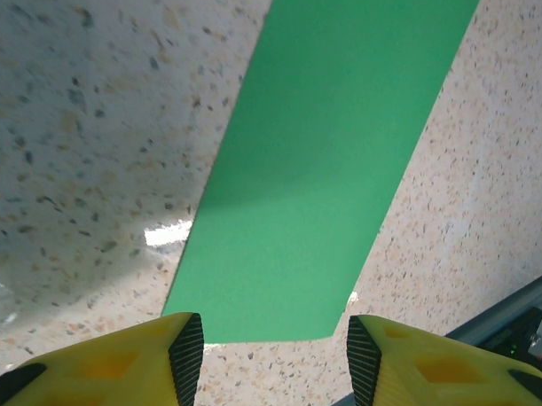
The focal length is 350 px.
Between the table at [75, 123] and the green paper at [324, 167], the one lying at greater depth is the green paper.
The depth of the spot at [62, 320] is 10 cm.
In this photo, of the spot at [41, 308] and the spot at [486, 302], the more distant one is the spot at [486, 302].
Looking through the camera, the spot at [231, 381] is about 15 cm away.
